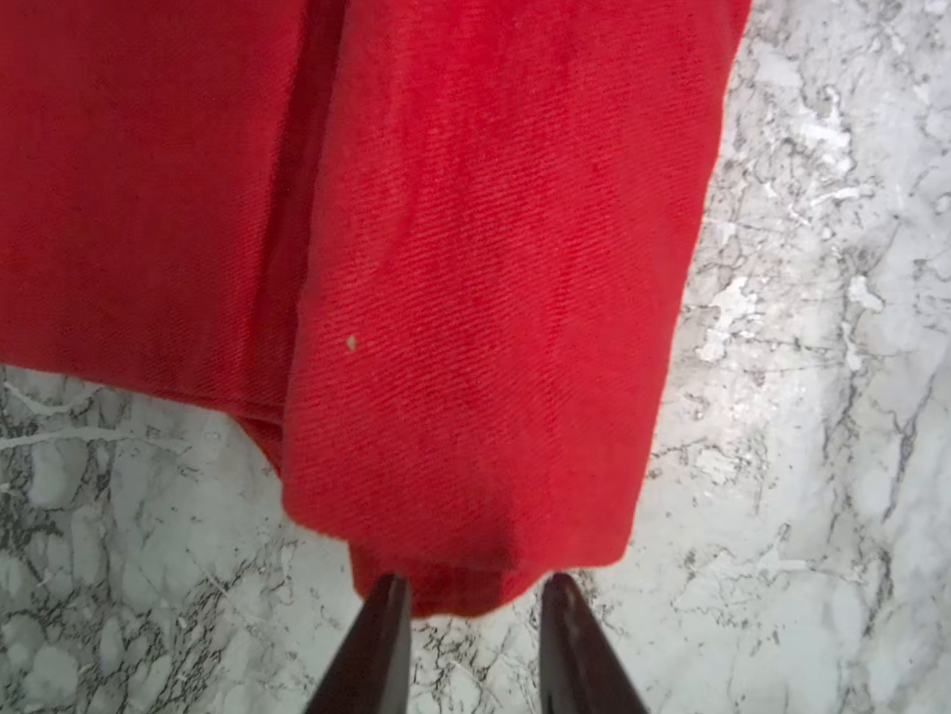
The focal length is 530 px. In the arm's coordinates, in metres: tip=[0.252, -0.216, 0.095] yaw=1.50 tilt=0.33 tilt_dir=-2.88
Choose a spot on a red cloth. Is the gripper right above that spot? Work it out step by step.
Red cloth: at (470, 221)
Going straight down, the gripper lands at: (476, 521)
Gap right in the picture ≈ -0.001 m
Gap up in the picture ≈ 0.061 m
Picture right, in the arm's axes = (cos(yaw), sin(yaw)) = (cos(1.50), sin(1.50)) = (0.071, 0.997)
Picture up, in the arm's axes = (-sin(yaw), cos(yaw)) = (-0.997, 0.071)
Move = gap right * picture right + gap up * picture up = -0.001 * (0.071, 0.997) + 0.061 * (-0.997, 0.071) = (-0.061, 0.003) m
Goal = tip + move = (0.252, -0.216) + (-0.061, 0.003) = (0.191, -0.213) m
Length of the move = sqrt((-0.061)^2 + 0.003^2) = 0.061 m
Lined up (within 0.02 m)? 0.061 >= 0.02, so no
